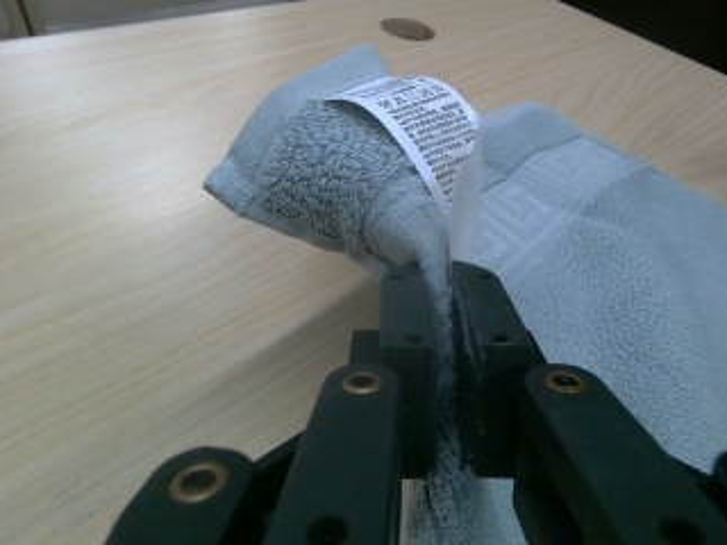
Query: Which one is closer up, the surface at (201, 87) or the surface at (530, 69)?
Result: the surface at (201, 87)
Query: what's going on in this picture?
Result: a black robotic gripper is pinching a light blue towel with a white printed tag above a light wood table.
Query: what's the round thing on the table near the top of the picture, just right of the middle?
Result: a round brownish disc or hole cover
Query: depth of the white label @ (423, 126)
Answer in mm. Roughly is fine.
Result: around 142 millimeters
Query: How far away from the viewer does the surface at (569, 319) sit? Answer in mm. Roughly is fine.
Result: around 215 millimeters
